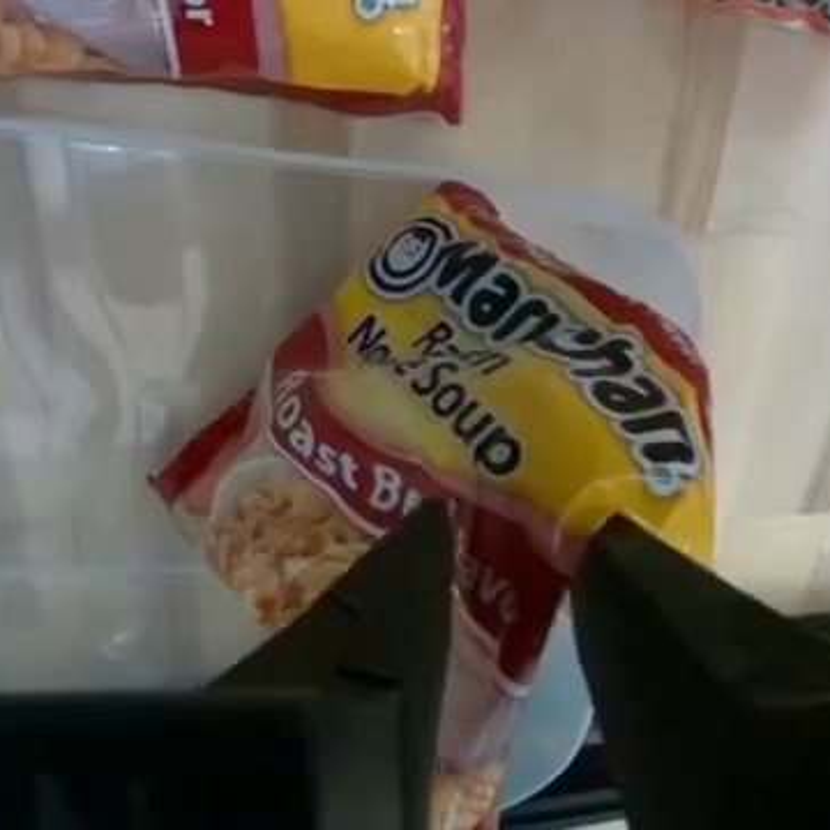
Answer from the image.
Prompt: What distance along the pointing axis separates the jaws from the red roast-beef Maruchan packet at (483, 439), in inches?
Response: 0.4

